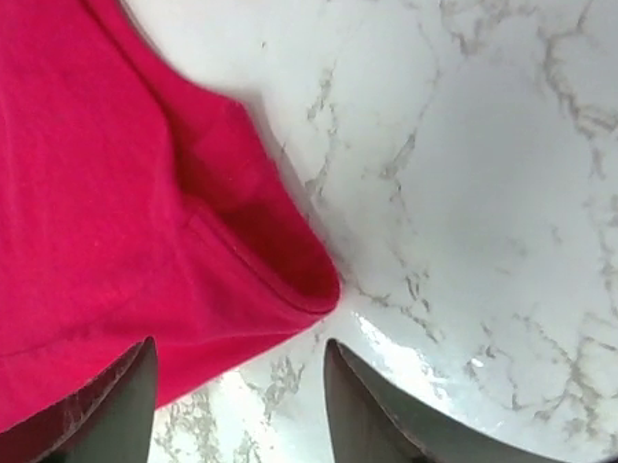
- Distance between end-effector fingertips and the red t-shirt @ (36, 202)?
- Approx. 157 mm.
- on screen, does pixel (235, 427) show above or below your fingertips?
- Below.
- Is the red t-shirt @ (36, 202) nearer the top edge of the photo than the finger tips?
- Yes.
